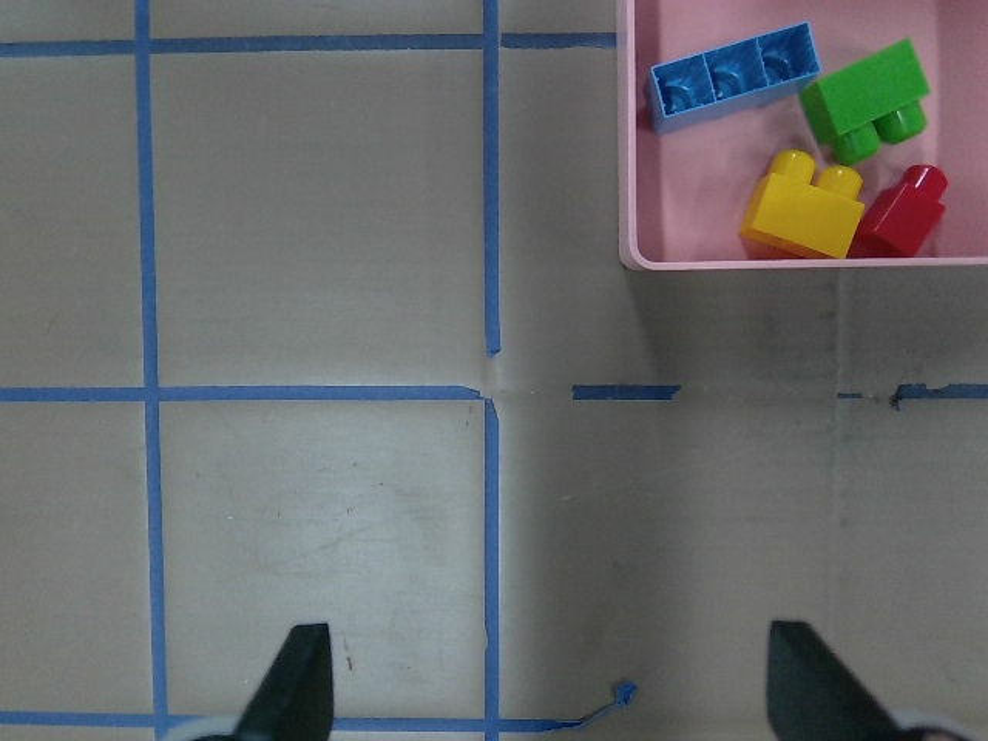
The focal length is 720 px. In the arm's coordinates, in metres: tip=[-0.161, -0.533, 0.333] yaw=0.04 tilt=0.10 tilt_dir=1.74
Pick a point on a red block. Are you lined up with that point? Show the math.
Red block: pixel (903, 215)
Where the gripper would land: (527, 449)
Gap right in the image ≈ 0.241 m
Gap up in the image ≈ 0.150 m
Image right, in the arm's axes = (cos(yaw), sin(yaw)) = (cos(0.04), sin(0.04)) = (0.999, 0.040)
Image up, in the arm's axes = (-sin(yaw), cos(yaw)) = (-0.040, 0.999)
Move = gap right · image right + gap up · image up = 0.241 · (0.999, 0.040) + 0.150 · (-0.040, 0.999) = (0.235, 0.159) m
Target = tip + move = (-0.161, -0.533) + (0.235, 0.159) = (0.074, -0.374) m
Distance to move = √(0.235² + 0.159²) = 0.284 m
Lined up (within 0.02 m)? 0.284 ≥ 0.02, so no
